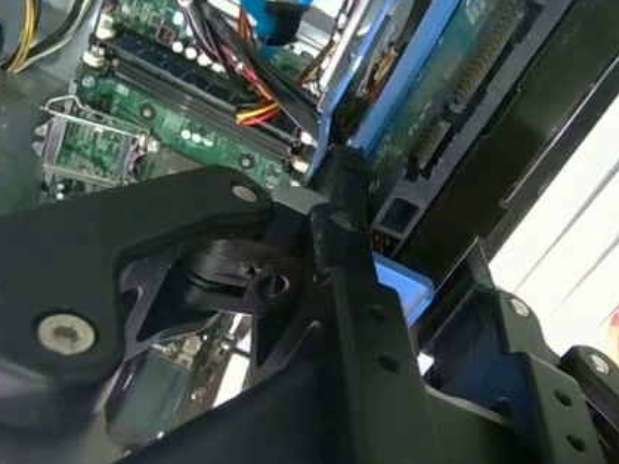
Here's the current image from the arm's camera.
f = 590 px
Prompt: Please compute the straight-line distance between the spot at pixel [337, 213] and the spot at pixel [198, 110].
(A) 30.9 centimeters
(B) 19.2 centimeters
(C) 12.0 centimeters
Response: A

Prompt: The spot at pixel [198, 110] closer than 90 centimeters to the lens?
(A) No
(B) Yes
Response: B

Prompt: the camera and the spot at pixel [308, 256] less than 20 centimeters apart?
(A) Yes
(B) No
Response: A

